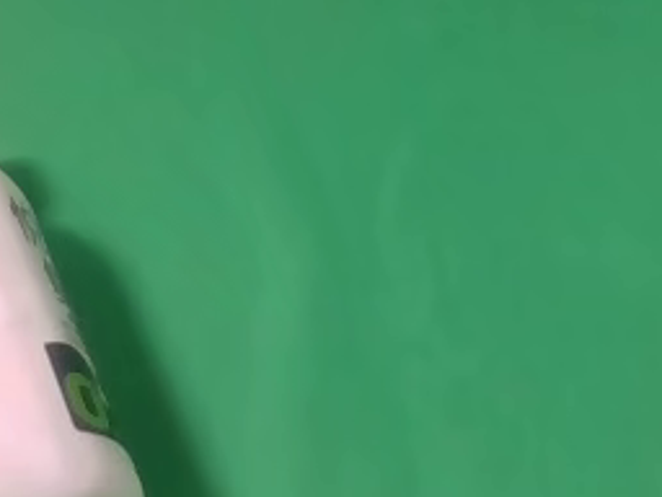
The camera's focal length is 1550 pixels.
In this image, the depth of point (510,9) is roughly 51 cm.
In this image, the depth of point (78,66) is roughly 51 cm.
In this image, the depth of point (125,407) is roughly 42 cm.
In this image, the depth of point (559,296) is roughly 44 cm.
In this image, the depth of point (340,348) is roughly 43 cm.
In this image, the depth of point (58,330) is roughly 39 cm.
